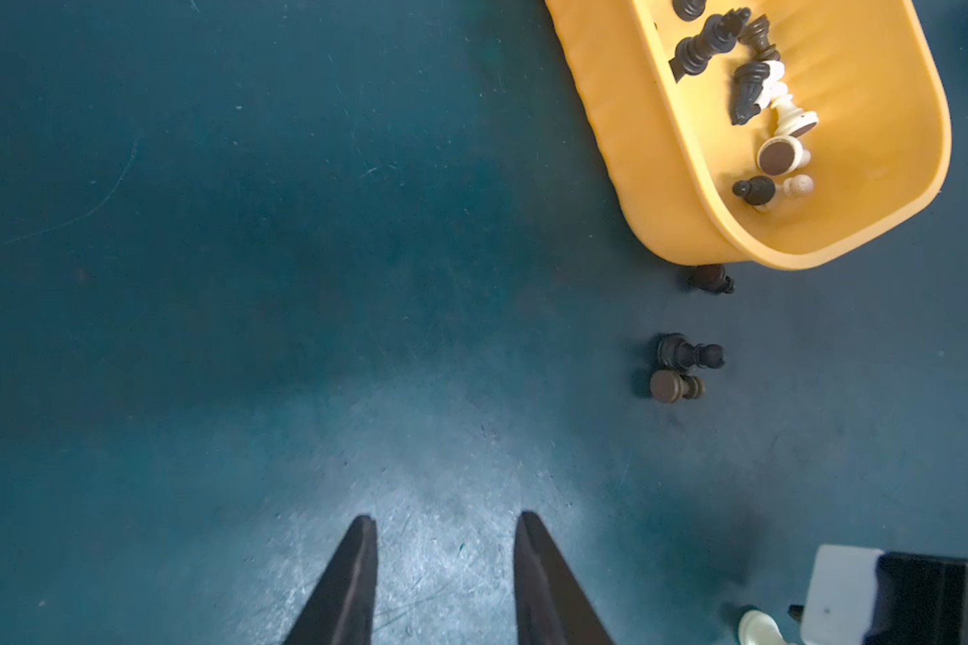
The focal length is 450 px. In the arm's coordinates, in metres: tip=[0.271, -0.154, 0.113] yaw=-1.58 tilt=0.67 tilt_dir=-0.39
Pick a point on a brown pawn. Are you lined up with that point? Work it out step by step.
Brown pawn: pixel (675, 387)
Where the gripper would land if it went straight down: (377, 457)
Offset right in the image: about 0.145 m
Offset up in the image: about 0.025 m
Image right, in the arm's axes = (cos(yaw), sin(yaw)) = (cos(-1.58), sin(-1.58)) = (-0.009, -1.000)
Image up, in the arm's axes = (-sin(yaw), cos(yaw)) = (1.000, -0.009)
Move = offset right * image right + offset up * image up = 0.145 * (-0.009, -1.000) + 0.025 * (1.000, -0.009) = (0.024, -0.145) m
New position = tip + move = (0.271, -0.154) + (0.024, -0.145) = (0.295, -0.299) m
Length of the move = sqrt(0.024^2 + (-0.145)^2) = 0.147 m
Lined up (within 0.02 m)? 0.147 >= 0.02, so no
